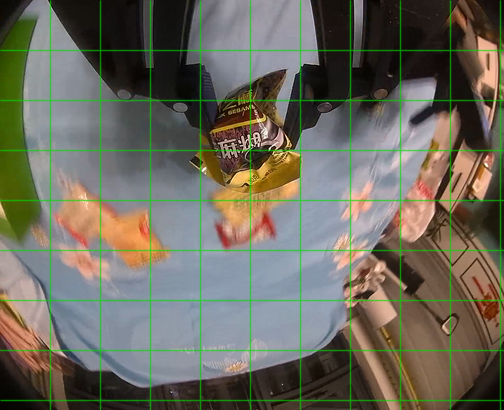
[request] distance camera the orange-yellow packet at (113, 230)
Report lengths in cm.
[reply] The camera is 19.8 centimetres from the orange-yellow packet at (113, 230).
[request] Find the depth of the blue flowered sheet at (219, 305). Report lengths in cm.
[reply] It's roughly 41.0 centimetres from the lens.
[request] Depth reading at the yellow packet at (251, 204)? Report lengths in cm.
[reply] Estimated at 23.8 centimetres.
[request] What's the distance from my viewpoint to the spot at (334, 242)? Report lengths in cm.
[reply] Around 37.1 centimetres.
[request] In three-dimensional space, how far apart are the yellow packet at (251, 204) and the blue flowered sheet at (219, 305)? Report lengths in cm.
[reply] 31.8 centimetres or so.
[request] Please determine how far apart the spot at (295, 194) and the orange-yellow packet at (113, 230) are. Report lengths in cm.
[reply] roughly 24.4 centimetres
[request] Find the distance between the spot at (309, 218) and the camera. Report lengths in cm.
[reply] It's about 30.8 centimetres away.
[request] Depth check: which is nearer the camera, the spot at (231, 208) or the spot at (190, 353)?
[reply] That's the spot at (231, 208).
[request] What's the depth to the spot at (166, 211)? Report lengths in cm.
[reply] 22.8 centimetres from the camera.
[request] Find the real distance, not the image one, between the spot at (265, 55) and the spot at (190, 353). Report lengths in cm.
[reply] ~60.4 centimetres
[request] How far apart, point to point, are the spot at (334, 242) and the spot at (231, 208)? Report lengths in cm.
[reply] About 25.2 centimetres apart.
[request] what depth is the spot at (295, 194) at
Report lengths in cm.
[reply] Maybe 25.1 centimetres.
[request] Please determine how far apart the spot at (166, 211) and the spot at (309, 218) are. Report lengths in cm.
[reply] Just about 21.8 centimetres.
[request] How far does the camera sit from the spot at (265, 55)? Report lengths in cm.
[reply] It's about 14.9 centimetres away.
